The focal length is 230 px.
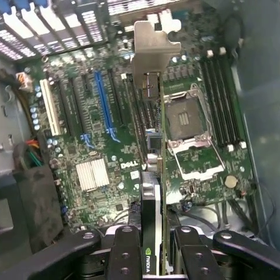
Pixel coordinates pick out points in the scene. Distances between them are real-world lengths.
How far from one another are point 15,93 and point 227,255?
347mm

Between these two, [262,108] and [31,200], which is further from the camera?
[262,108]

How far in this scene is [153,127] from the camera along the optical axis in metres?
0.360

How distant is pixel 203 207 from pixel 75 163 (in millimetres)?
207

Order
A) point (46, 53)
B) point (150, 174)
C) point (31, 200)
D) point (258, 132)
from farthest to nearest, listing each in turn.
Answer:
1. point (46, 53)
2. point (258, 132)
3. point (31, 200)
4. point (150, 174)

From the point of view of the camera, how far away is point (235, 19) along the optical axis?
0.318 metres

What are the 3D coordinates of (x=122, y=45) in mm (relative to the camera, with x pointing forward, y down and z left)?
(360, -148, 28)

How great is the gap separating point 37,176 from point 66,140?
0.274 ft

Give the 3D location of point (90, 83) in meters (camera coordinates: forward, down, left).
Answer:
(0.359, -0.089, 0.077)

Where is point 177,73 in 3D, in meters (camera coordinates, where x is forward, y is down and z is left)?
(0.357, -0.103, -0.058)

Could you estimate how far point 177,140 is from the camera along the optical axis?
0.360 meters

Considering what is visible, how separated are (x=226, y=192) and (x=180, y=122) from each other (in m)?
0.135

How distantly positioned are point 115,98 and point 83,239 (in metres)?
0.280

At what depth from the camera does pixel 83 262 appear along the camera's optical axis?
9.1cm

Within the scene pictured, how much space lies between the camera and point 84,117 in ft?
1.181

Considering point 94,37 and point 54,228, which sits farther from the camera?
point 94,37

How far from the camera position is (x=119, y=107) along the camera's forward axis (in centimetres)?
35.9

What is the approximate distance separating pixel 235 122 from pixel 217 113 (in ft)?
0.101

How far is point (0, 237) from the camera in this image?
0.225 metres

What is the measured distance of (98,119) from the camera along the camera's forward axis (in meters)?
0.360

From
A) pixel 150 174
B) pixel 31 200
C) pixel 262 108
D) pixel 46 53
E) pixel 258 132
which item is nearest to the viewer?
pixel 150 174

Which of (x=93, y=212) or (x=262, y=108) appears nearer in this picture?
(x=262, y=108)

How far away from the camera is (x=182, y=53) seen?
0.361 meters
